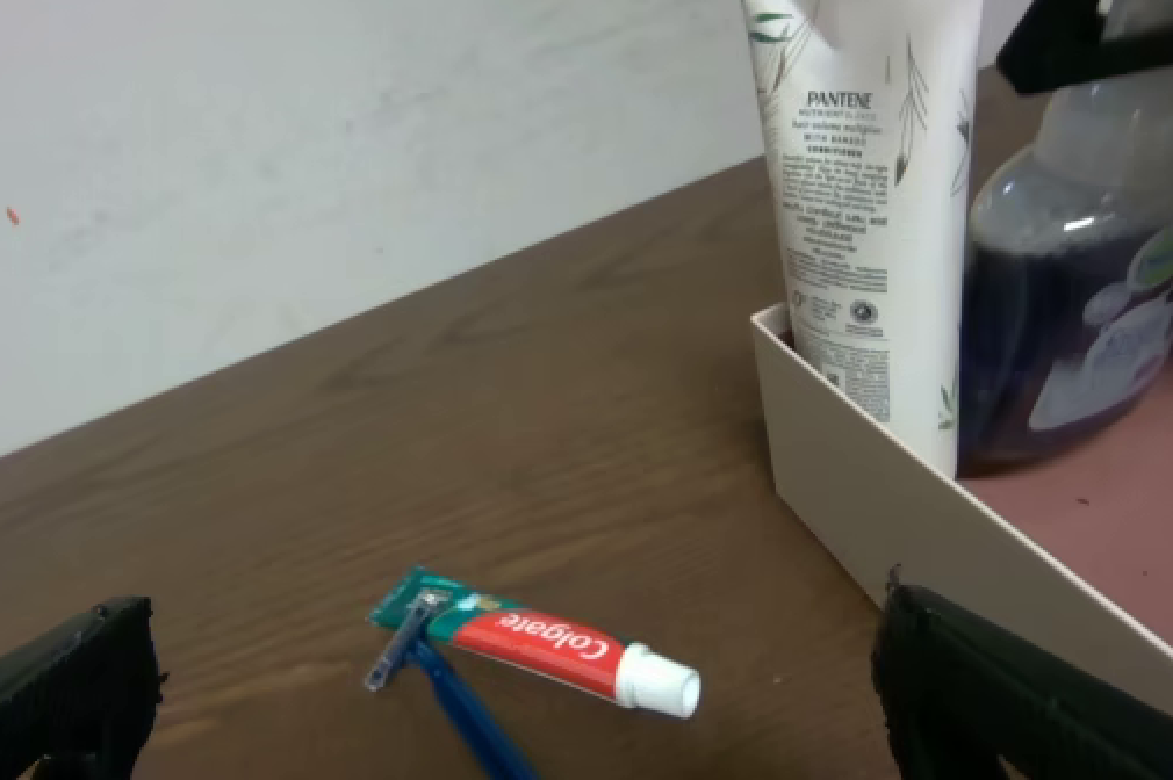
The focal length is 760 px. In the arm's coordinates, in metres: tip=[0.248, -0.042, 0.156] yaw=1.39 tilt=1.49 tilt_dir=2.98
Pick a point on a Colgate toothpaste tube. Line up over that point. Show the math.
Colgate toothpaste tube: at (481, 625)
Where the gripper would land: below the picture
Error right in the picture ~ -0.049 m
Error up in the picture ~ 0.135 m
Picture right, in the arm's axes = (cos(yaw), sin(yaw)) = (cos(1.39), sin(1.39)) = (0.180, 0.984)
Picture up, in the arm's axes = (-sin(yaw), cos(yaw)) = (-0.984, 0.180)
Move = error right * picture right + error up * picture up = -0.049 * (0.180, 0.984) + 0.135 * (-0.984, 0.180) = (-0.142, -0.024) m
Target = tip + move = (0.248, -0.042) + (-0.142, -0.024) = (0.106, -0.066) m
Distance to move = sqrt((-0.142)**2 + (-0.024)**2) = 0.144 m
Lined up before the move (within 0.02 m)? 0.144 >= 0.02, so no
